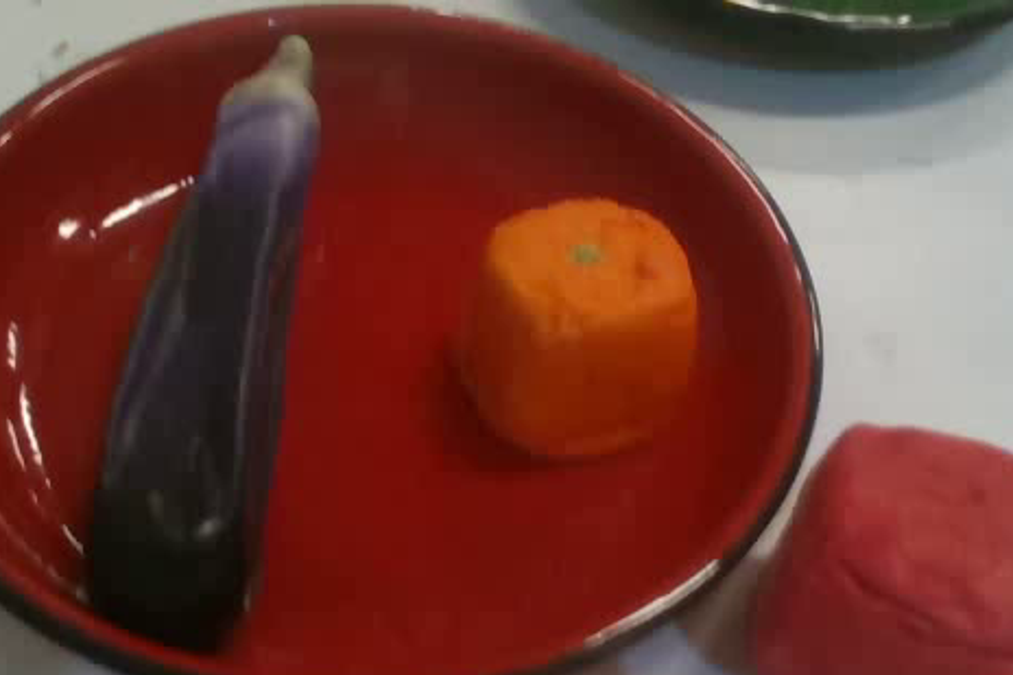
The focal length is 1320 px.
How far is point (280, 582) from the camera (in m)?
0.34
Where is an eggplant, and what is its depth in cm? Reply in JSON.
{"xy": [201, 372], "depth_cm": 33.1}
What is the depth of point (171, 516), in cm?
30.5
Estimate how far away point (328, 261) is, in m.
0.40
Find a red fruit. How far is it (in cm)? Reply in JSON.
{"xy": [924, 595], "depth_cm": 27.6}
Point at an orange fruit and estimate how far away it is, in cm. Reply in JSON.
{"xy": [577, 328], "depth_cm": 33.3}
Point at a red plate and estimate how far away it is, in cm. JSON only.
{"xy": [380, 588], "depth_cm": 34.0}
